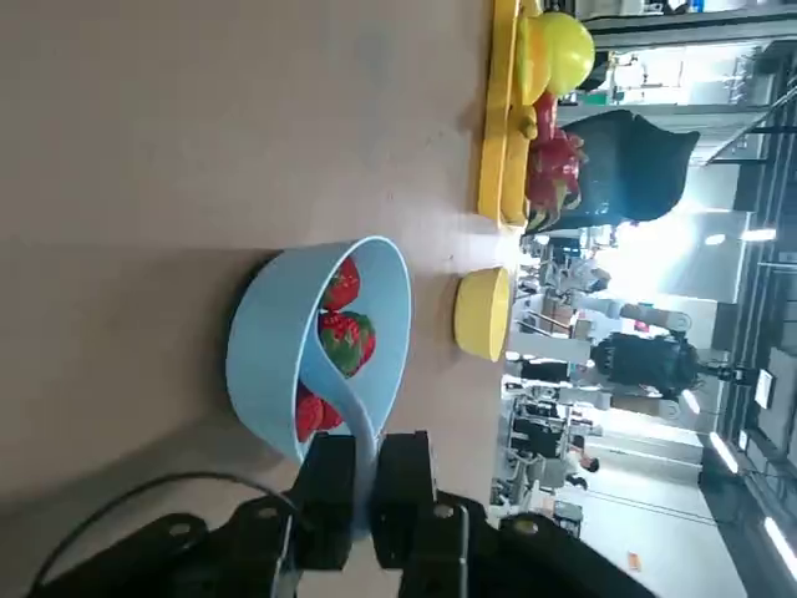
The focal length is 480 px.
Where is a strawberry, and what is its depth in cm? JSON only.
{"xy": [341, 292], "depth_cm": 24.2}
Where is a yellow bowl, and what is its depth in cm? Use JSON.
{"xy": [482, 295], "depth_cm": 54.5}
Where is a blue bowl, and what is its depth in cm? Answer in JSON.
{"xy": [272, 345], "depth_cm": 18.9}
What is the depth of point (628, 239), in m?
6.175
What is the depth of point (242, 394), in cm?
20.2
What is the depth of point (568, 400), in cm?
248.0
